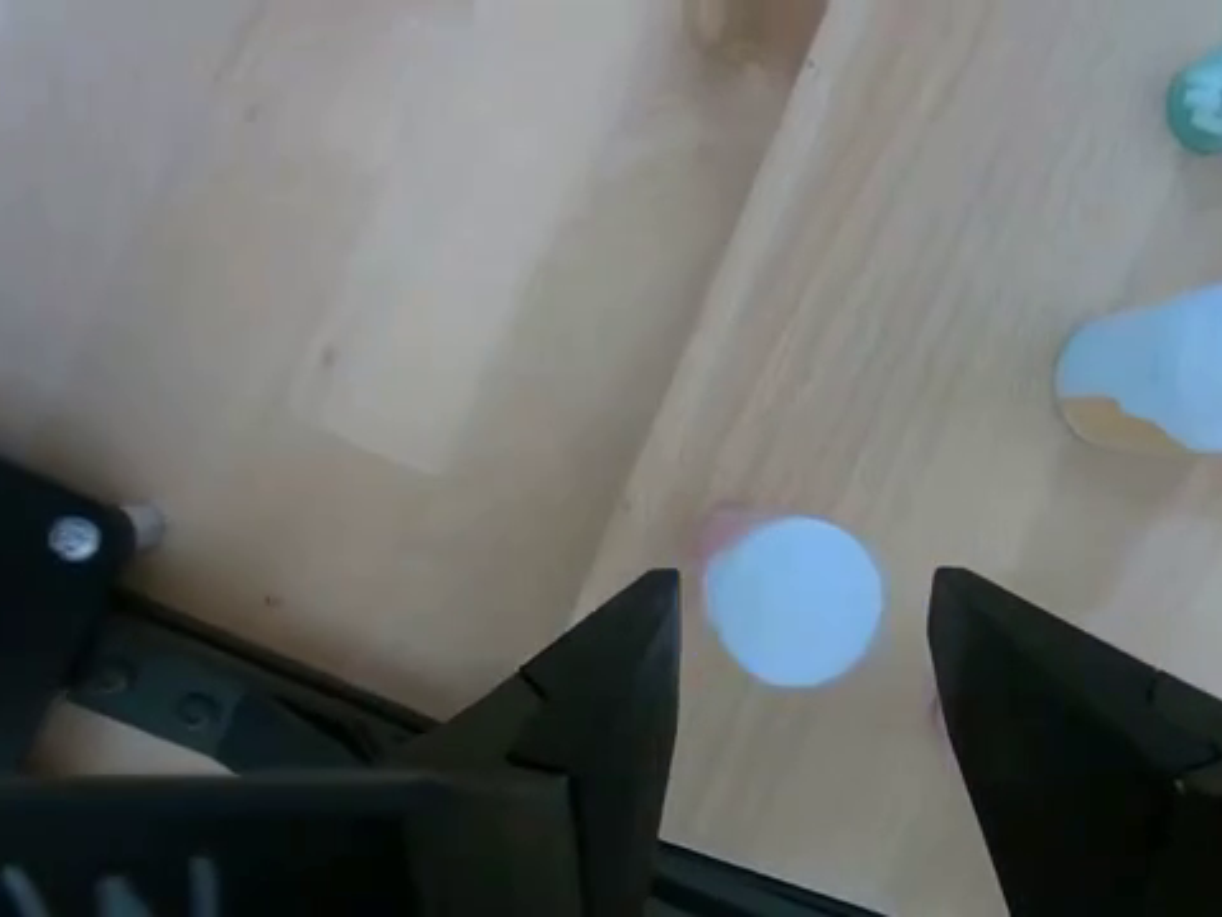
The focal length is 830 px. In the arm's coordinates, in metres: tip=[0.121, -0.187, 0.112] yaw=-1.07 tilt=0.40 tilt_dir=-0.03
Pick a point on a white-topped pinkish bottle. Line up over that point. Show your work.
White-topped pinkish bottle: pixel (790, 604)
Where the gripper would land: (770, 591)
Gap right in the image ≈ 0.003 m
Gap up in the image ≈ -0.003 m
Image right, in the arm's axes = (cos(yaw), sin(yaw)) = (cos(-1.07), sin(-1.07)) = (0.480, -0.877)
Image up, in the arm's axes = (-sin(yaw), cos(yaw)) = (0.877, 0.480)
Move = gap right · image right + gap up · image up = 0.003 · (0.480, -0.877) + (-0.003) · (0.877, 0.480) = (-0.001, -0.004) m
New position = tip + move = (0.121, -0.187) + (-0.001, -0.004) = (0.120, -0.191) m
Distance to move = √((-0.001)² + (-0.004)²) = 0.004 m
Lined up before moving (within 0.02 m)? 0.004 < 0.02, so yes
